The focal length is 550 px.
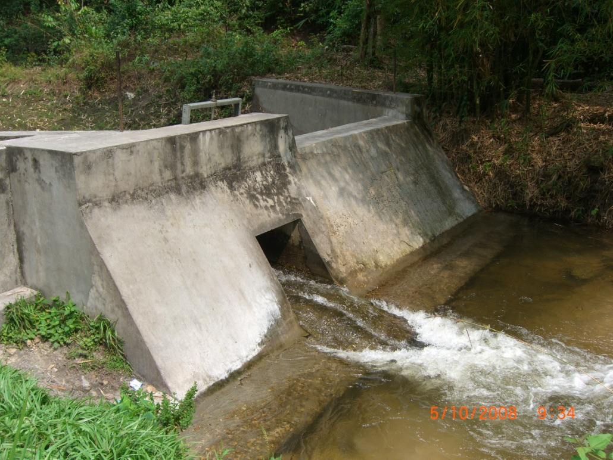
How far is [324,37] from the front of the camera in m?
13.6

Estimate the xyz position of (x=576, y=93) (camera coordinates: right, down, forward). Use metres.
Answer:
(3.96, -2.01, 8.15)

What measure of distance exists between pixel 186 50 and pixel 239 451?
1026cm

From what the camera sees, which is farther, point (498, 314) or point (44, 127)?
point (44, 127)

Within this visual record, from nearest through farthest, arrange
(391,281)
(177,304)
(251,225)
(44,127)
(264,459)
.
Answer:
(264,459)
(177,304)
(251,225)
(391,281)
(44,127)

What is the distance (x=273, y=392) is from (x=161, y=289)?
1.04m

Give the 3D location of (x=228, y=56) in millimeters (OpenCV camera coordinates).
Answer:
(-1489, -3301, 10577)

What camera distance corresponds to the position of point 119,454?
269 centimetres

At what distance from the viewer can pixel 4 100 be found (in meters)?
10.7

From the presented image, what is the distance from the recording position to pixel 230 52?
10.7 m

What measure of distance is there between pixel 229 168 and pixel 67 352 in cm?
204

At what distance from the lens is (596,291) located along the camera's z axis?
5443mm

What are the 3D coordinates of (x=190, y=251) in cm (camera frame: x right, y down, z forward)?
(-87, 16, 417)

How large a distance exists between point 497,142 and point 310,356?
5.03 m

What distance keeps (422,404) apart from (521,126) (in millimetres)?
5376

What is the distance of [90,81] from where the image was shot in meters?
11.0

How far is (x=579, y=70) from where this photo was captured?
28.0ft

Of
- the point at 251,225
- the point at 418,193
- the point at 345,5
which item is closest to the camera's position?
the point at 251,225

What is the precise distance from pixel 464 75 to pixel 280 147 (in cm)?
343

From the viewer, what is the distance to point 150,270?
12.6 ft

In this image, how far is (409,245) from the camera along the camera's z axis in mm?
6212

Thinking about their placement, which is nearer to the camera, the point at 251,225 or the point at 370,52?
the point at 251,225

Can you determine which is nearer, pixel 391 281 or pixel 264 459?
pixel 264 459
